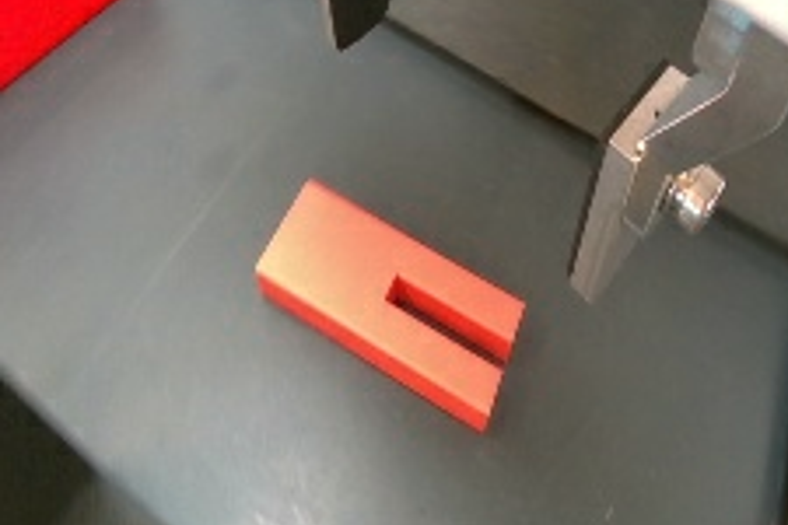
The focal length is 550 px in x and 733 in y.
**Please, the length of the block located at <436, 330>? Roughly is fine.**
approx. 99 millimetres

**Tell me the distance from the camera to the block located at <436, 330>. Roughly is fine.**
approx. 225 millimetres

